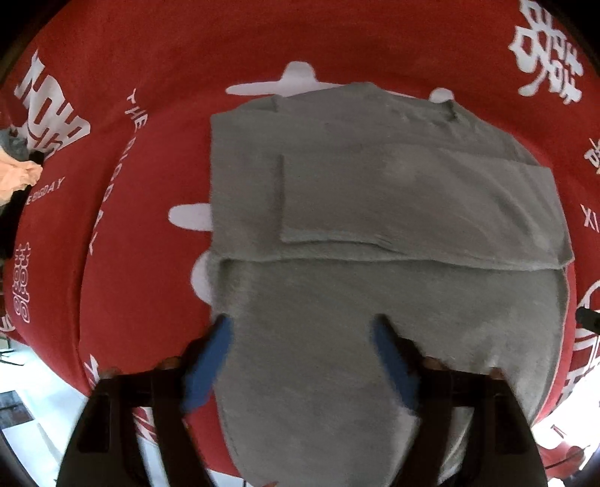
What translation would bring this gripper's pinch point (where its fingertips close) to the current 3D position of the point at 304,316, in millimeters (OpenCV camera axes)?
(5, 12, 38)

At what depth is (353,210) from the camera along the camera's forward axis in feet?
0.592

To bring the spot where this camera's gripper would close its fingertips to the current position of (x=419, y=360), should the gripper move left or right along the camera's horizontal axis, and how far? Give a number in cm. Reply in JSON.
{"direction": "right", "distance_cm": 4.7}

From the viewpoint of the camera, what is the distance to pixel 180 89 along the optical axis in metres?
0.239

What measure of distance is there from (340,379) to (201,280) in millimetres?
137

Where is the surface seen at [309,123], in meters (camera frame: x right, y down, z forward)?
(0.011, -0.130, 0.202)

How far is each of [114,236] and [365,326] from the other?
286mm

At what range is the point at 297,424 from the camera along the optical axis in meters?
0.152

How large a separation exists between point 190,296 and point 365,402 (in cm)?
16.9

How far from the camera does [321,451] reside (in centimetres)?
14.7

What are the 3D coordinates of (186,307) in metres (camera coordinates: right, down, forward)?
(-0.096, 0.046, 0.178)

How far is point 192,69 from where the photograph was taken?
21.7 cm

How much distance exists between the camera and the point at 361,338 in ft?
0.525

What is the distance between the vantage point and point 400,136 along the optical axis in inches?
7.64

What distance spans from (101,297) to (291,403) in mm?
248

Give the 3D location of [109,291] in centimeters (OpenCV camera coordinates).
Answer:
(-22.0, 4.3, 20.0)

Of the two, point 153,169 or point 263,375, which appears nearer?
point 263,375

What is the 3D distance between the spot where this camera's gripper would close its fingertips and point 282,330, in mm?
45

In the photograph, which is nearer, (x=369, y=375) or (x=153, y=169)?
(x=369, y=375)

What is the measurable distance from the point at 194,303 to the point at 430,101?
356mm

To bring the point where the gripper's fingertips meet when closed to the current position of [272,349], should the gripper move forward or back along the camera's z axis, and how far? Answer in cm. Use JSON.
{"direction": "forward", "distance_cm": 3.5}

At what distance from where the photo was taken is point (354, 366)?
156mm

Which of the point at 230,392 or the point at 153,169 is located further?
the point at 153,169

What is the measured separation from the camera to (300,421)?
0.501 ft

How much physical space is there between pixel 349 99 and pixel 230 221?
183 mm
